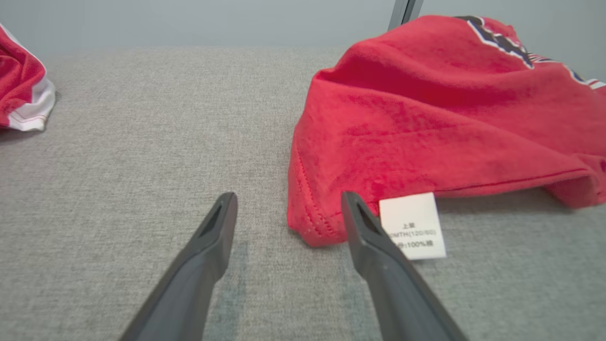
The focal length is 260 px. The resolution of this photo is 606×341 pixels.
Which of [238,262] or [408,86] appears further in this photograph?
[408,86]

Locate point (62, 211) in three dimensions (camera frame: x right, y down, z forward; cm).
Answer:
(-12.5, 2.2, 13.0)

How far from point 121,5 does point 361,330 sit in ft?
2.127

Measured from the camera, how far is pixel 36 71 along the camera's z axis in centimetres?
18.5

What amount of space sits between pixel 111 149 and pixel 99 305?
0.099m

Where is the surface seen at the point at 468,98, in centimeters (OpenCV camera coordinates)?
(9.7, -4.3, 15.6)

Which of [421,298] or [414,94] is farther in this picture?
[414,94]

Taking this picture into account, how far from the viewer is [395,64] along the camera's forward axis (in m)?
0.142

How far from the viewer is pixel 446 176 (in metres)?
0.130

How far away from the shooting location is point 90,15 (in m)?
0.476

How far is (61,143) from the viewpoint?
0.165 m

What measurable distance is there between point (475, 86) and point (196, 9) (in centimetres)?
53.6

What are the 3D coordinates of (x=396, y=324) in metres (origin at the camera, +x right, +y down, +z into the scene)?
(0.022, 0.036, 0.062)

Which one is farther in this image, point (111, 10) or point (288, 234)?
point (111, 10)

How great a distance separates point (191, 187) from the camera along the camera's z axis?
14.5 cm

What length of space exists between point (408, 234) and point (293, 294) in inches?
2.30

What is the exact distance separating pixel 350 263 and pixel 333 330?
0.094 ft

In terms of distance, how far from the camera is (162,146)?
0.166 metres

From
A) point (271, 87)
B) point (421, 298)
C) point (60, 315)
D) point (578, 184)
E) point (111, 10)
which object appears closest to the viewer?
point (421, 298)

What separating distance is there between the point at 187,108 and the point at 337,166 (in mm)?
132

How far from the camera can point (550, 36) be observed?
2.046 ft

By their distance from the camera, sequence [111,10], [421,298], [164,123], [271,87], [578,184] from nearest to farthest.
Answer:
[421,298] → [578,184] → [164,123] → [271,87] → [111,10]

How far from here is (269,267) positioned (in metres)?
0.119
